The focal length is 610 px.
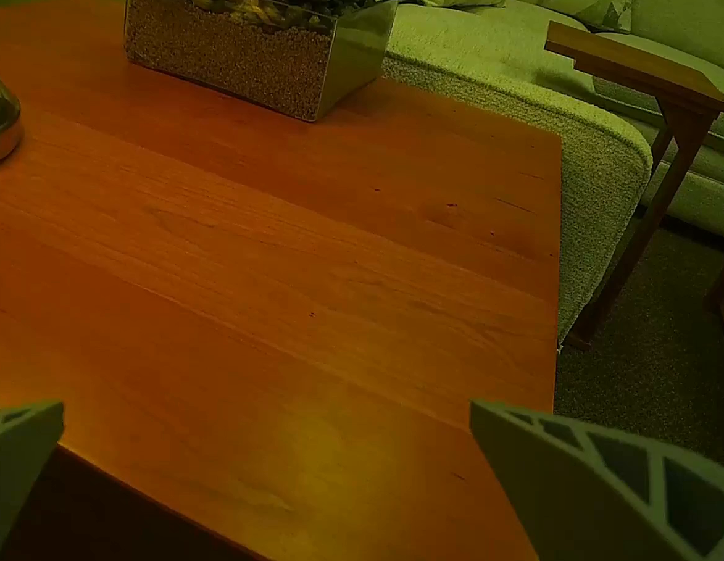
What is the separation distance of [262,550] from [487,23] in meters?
1.66

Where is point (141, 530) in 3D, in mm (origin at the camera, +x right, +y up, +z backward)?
(-75, -89, -201)

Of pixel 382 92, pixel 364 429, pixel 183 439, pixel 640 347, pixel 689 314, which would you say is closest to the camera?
pixel 183 439

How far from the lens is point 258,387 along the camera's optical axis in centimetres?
24.4

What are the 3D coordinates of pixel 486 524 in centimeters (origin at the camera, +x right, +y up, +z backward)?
(4.6, -8.7, -22.0)

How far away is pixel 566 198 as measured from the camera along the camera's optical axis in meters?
0.68

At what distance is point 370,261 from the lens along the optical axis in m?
0.34

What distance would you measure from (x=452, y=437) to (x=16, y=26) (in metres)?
0.57

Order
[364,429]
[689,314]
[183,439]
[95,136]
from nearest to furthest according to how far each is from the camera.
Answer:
[183,439] < [364,429] < [95,136] < [689,314]

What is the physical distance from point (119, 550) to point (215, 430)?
0.06m

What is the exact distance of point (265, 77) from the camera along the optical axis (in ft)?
1.59

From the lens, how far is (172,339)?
0.25 metres

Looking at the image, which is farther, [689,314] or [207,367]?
[689,314]

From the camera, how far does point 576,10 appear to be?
79.83 inches

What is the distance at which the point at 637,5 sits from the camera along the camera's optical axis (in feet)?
6.84

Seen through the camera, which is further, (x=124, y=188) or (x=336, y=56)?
(x=336, y=56)

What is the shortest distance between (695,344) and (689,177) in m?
0.67

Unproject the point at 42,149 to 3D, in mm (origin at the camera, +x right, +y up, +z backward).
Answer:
(-203, 83, -353)

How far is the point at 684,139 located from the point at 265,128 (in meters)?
0.94

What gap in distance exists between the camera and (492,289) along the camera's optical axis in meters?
0.35

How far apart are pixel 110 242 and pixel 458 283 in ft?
0.63

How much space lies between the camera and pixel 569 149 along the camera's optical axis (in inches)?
25.41

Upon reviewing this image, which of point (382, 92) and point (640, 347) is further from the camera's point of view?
point (640, 347)
